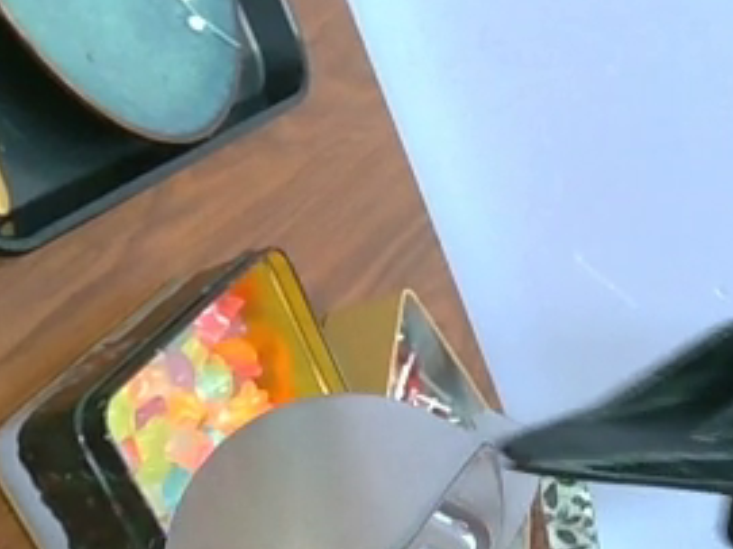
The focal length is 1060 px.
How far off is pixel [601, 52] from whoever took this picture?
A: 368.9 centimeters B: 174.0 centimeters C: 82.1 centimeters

C: 82.1 centimeters

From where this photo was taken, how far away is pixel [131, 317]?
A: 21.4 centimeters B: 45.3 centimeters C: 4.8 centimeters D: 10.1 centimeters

B: 45.3 centimeters

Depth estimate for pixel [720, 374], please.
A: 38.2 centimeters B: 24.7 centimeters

B: 24.7 centimeters

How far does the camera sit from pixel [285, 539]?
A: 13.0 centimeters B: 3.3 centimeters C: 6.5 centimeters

A: 13.0 centimeters

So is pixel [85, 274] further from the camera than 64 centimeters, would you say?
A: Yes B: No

B: No

